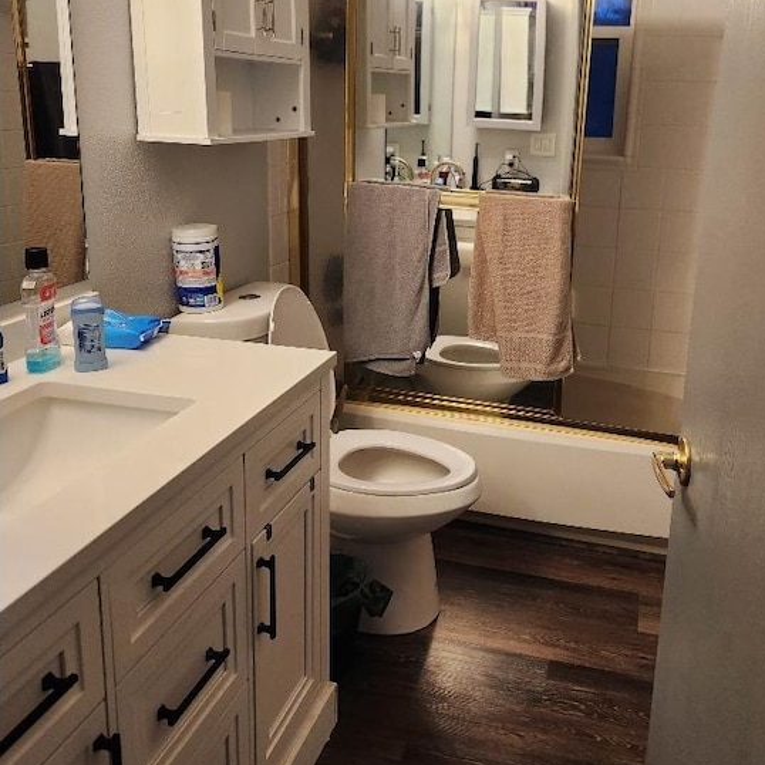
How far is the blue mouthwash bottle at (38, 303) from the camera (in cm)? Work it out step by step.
Edges: (35, 247), (43, 373)
Physical span ~ 22.7 cm
Span in the image = sqrt((43 - 35)**2 + (373 - 247)**2) = 126 px
Focal length ~ 790 px
Distance = focal length * physical span / span in the image = 790 * 22.7 / 126 = 142.3 cm
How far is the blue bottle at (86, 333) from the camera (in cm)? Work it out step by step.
Edges: (85, 294), (90, 372)
Physical span ~ 13.9 cm
Span in the image = sqrt((90 - 85)**2 + (372 - 294)**2) = 78 px
Distance = focal length * physical span / span in the image = 790 * 13.9 / 78 = 140.8 cm
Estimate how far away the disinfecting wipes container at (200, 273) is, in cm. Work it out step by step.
Edges: (193, 224), (201, 312)
Physical span ~ 21.4 cm
Span in the image = sqrt((201 - 193)**2 + (312 - 224)**2) = 88 px
Distance = focal length * physical span / span in the image = 790 * 21.4 / 88 = 192.1 cm
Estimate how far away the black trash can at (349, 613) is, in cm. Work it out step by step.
Edges: (339, 552), (339, 679)
Physical span ~ 31.7 cm
Span in the image = 679 - 552 = 127 px
Distance = focal length * physical span / span in the image = 790 * 31.7 / 127 = 197.2 cm
